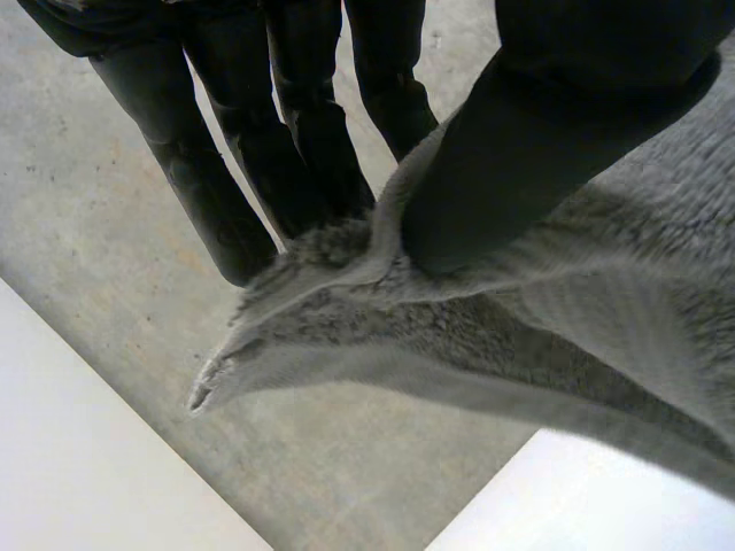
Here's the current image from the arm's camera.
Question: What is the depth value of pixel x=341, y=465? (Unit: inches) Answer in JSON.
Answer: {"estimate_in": 22.2}

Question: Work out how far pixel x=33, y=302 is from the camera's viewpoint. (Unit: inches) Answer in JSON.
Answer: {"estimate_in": 25.3}

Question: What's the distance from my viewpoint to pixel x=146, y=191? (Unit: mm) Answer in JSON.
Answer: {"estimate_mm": 619}

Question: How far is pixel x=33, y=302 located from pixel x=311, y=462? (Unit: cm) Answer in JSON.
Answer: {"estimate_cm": 45.9}

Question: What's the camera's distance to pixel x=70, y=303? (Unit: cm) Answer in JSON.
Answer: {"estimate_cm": 65.5}

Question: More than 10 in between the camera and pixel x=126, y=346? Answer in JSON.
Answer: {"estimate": true}

